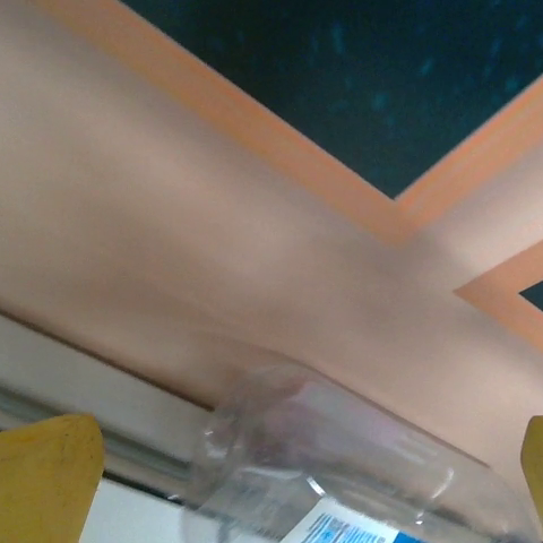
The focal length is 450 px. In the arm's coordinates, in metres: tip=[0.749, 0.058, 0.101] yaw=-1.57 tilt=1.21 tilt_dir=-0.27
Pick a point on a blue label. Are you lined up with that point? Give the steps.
Blue label: pixel (344, 527)
Where the gripper would land, going straight down: (171, 501)
Error right in the image ≈ 0.033 m
Error up in the image ≈ -0.011 m
Image right, in the arm's axes = (cos(yaw), sin(yaw)) = (cos(-1.57), sin(-1.57)) = (0.001, -1.000)
Image up, in the arm's axes = (-sin(yaw), cos(yaw)) = (1.000, 0.001)
Move = error right × image right + error up × image up = 0.033 × (0.001, -1.000) + (-0.011) × (1.000, 0.001) = (-0.011, -0.033) m
New position = tip + move = (0.749, 0.058) + (-0.011, -0.033) = (0.738, 0.025) m
Length of the move = √((-0.011)² + (-0.033)²) = 0.035 m
Lined up (within 0.02 m)? 0.035 ≥ 0.02, so no
